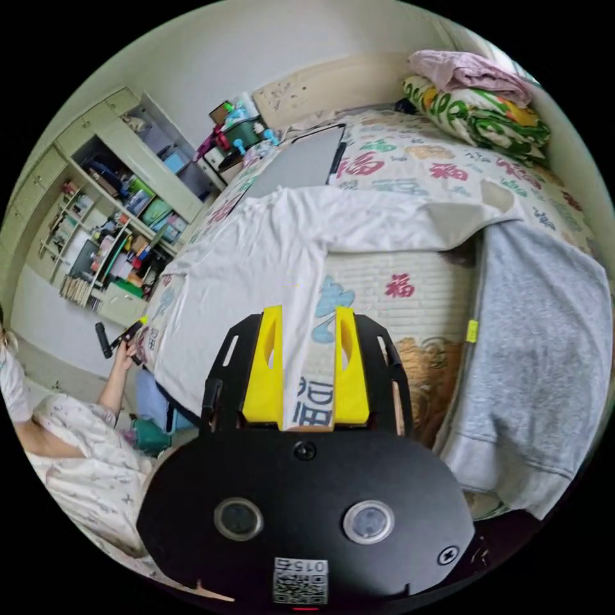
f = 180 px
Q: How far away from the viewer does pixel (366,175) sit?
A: roughly 66 cm
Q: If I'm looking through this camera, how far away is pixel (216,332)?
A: roughly 60 cm
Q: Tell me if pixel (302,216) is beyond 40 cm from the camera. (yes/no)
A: yes
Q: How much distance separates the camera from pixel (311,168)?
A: roughly 86 cm
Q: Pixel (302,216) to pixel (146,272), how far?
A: roughly 367 cm
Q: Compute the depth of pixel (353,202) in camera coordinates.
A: roughly 61 cm
